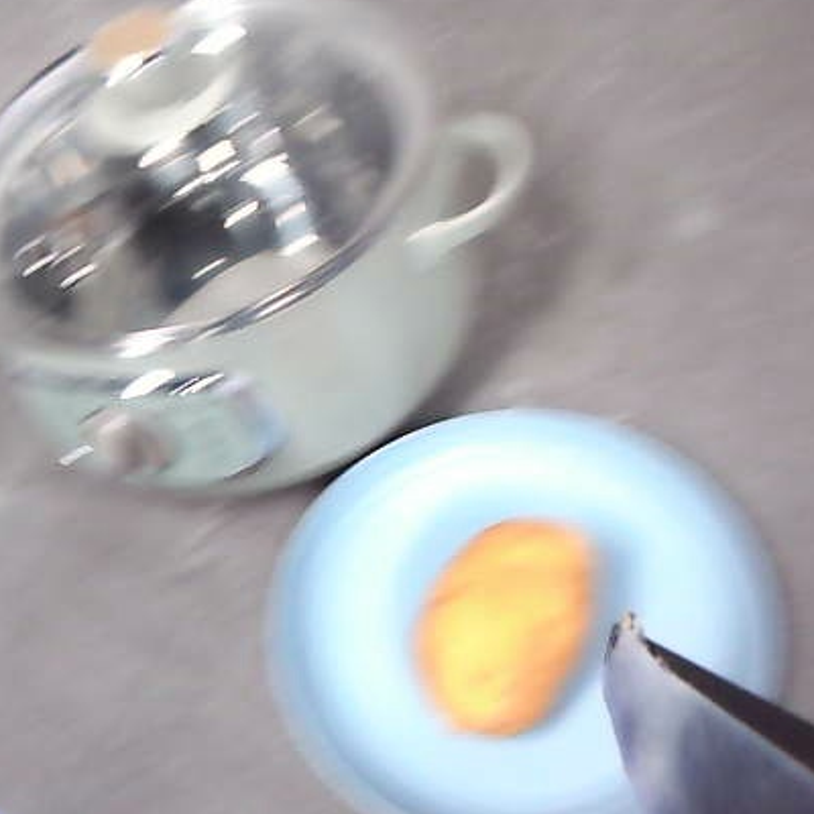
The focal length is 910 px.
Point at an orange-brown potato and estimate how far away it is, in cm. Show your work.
Location: (505, 615)
Edges: (466, 728), (540, 521)
Size in pixels = sqrt((540 - 466)**2 + (728 - 521)**2) = 220 px
Physical size ~ 8.7 cm
Distance from the camera = focal length * physical size / size in pixels = 910 * 8.7 / 220 = 36.0 cm
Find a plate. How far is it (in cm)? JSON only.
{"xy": [542, 794], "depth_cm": 36.3}
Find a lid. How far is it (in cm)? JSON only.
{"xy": [294, 137], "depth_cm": 48.0}
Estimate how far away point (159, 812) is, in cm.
40.4
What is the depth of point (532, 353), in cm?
48.0
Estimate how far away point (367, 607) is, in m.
0.423
